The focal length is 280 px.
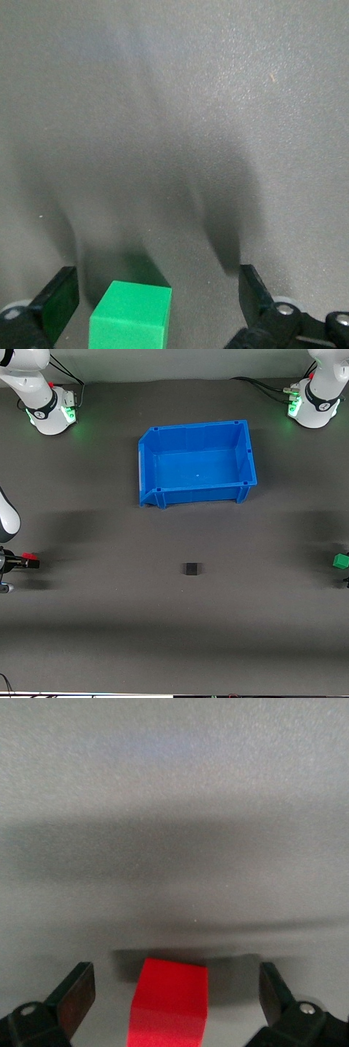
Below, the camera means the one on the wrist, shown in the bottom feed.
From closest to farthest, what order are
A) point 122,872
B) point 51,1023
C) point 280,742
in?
point 51,1023, point 280,742, point 122,872

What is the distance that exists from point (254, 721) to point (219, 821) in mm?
44

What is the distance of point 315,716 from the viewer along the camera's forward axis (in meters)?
0.114

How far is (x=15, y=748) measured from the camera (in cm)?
12.9

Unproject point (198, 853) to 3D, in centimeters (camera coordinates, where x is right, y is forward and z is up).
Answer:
(1.1, 13.5, 0.9)

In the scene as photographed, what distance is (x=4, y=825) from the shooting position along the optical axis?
0.458 feet

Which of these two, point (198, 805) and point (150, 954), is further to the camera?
point (150, 954)

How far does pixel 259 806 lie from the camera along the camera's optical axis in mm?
126

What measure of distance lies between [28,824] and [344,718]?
0.489ft

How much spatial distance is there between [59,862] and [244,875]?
9.1 cm

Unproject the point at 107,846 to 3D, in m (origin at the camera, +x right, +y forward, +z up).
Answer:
(-0.032, 0.138, 0.012)

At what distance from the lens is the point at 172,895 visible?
0.468 ft

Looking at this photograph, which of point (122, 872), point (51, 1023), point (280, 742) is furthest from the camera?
point (122, 872)

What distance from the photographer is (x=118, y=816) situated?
0.134 metres

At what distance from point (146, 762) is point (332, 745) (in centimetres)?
8.1

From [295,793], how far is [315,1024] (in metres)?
0.093

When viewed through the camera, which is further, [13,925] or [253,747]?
[13,925]

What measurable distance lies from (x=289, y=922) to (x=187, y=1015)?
0.067 metres

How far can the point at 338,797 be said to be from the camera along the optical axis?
0.401 ft

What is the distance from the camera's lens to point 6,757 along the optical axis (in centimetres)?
13.0

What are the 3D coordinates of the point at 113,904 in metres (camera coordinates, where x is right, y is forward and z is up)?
(-0.031, 0.147, -0.016)

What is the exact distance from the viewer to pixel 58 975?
0.163 metres
